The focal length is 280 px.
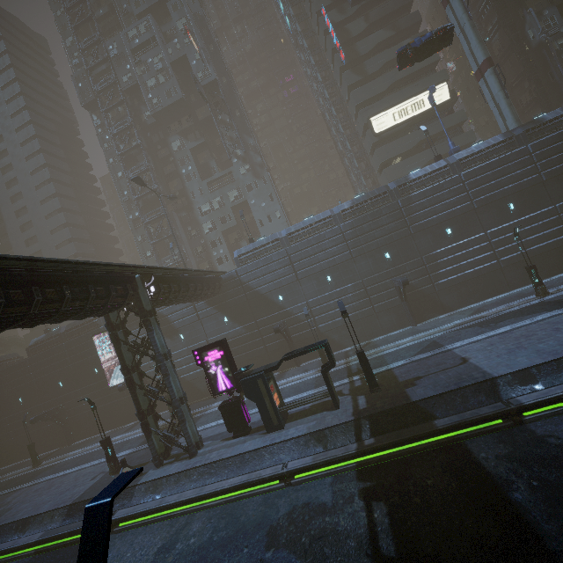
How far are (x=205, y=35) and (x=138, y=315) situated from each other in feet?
169

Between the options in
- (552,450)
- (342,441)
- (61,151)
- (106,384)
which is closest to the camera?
(552,450)

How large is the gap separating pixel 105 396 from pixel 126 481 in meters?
37.9

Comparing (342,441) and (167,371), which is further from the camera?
(167,371)

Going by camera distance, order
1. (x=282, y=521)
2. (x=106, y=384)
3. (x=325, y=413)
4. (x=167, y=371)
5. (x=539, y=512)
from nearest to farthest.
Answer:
(x=539, y=512), (x=282, y=521), (x=325, y=413), (x=167, y=371), (x=106, y=384)

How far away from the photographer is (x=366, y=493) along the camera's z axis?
10828 mm

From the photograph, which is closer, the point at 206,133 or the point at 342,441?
the point at 342,441

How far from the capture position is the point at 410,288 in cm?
2750

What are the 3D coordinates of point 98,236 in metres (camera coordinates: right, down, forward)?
(-37.49, -9.30, 57.81)

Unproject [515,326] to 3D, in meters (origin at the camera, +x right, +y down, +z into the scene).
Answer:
(14.85, 2.87, 17.83)

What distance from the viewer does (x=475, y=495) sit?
901 cm

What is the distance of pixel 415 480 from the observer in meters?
10.5

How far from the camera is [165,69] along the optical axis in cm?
4453

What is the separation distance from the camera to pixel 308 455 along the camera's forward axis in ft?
46.6

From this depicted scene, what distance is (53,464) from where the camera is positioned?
2828 cm

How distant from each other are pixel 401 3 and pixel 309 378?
5041cm

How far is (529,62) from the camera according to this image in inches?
1438

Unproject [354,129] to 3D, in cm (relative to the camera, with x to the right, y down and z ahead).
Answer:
(1168, -2443, 4531)

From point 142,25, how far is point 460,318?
6185cm

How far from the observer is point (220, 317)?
31328 mm

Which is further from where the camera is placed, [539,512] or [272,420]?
[272,420]

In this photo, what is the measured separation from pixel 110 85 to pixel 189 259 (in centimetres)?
3228

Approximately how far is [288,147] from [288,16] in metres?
24.5
